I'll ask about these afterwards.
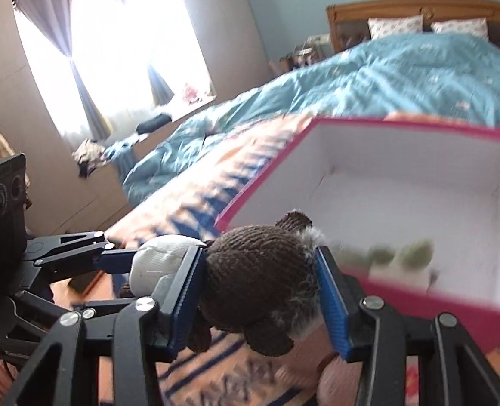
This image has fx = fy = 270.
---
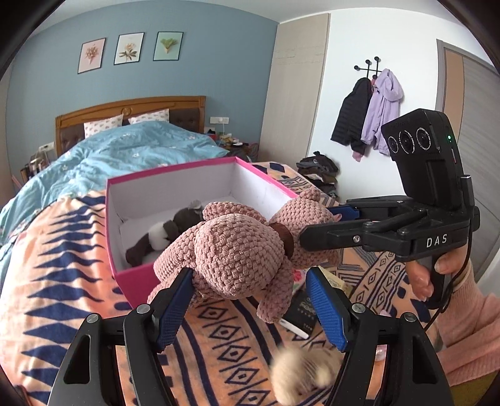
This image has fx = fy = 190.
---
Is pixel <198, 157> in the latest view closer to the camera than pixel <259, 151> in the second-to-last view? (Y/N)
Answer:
N
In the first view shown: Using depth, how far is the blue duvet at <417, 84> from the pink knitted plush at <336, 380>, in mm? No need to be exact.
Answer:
1160 millimetres
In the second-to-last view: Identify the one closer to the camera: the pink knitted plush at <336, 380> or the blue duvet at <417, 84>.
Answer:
the pink knitted plush
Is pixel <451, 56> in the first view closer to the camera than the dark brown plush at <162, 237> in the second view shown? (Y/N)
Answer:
N
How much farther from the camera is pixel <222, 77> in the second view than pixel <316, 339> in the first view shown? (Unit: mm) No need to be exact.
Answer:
1565 millimetres
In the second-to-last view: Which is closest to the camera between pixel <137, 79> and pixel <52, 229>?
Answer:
pixel <52, 229>
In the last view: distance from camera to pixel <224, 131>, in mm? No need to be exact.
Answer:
2176 millimetres
